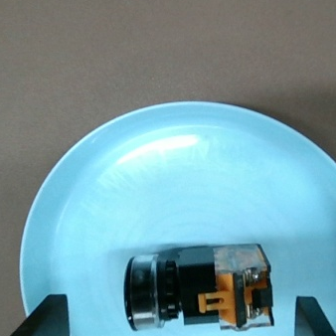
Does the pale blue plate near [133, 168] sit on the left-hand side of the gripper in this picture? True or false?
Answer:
True.
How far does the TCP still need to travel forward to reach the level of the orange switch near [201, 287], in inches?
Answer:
0.3
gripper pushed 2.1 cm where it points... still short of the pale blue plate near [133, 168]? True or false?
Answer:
True.
